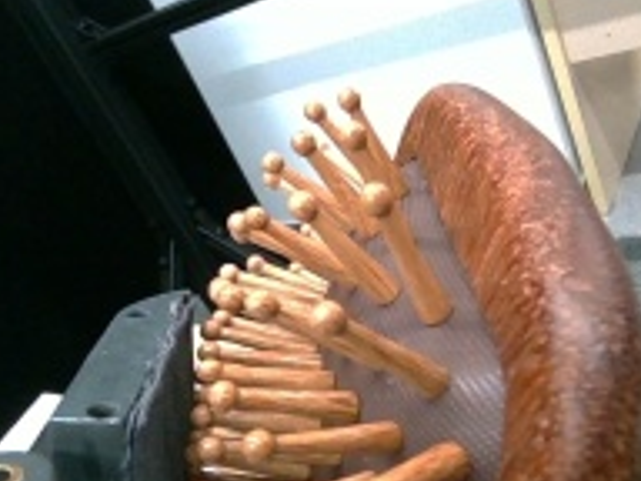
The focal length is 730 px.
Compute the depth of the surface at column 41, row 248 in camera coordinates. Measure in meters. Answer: That's 1.423 meters.
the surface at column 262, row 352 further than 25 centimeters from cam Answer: no
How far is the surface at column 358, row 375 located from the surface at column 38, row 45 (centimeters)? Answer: It's about 140.9 centimeters.
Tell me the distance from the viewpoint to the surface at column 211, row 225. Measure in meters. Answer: It's 1.550 meters away.
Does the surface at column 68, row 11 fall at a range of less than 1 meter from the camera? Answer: no
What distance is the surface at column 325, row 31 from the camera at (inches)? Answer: It's 56.8 inches away.
